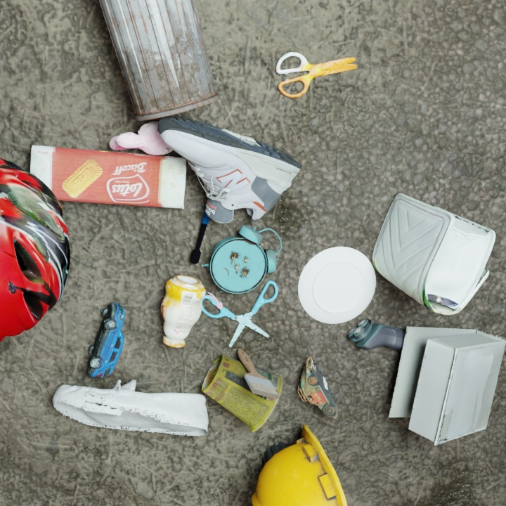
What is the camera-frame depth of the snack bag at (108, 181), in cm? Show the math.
Opposite edges: (30, 171), (186, 184)
Physical size across the line of sight: about 22.8 cm
Size in the image = sqrt((186 - 30)^2 + (184 - 171)^2) = 157 px
Focal length: about 640 px
Depth = focal length * physical size / size in the image = 640 * 22.8 / 157 = 92.9 cm
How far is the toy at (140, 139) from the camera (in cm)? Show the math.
Opposite edges: (109, 146), (157, 126)
Physical size across the line of sight: about 7.5 cm
Size in the image = sqrt((157 - 109)^2 + (146 - 126)^2) = 52 px
Depth = focal length * physical size / size in the image = 640 * 7.5 / 52 = 92.3 cm
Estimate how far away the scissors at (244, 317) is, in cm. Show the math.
Opposite edges: (201, 309), (278, 294)
Physical size across the line of sight: about 12.8 cm
Size in the image = sqrt((278 - 201)^2 + (309 - 294)^2) = 78 px
Depth = focal length * physical size / size in the image = 640 * 12.8 / 78 = 105.0 cm
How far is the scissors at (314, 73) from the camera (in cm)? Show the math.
Opposite edges: (275, 66), (357, 66)
Physical size across the line of sight: about 12.2 cm
Size in the image = 357 - 275 = 82 px
Depth = focal length * physical size / size in the image = 640 * 12.2 / 82 = 95.2 cm
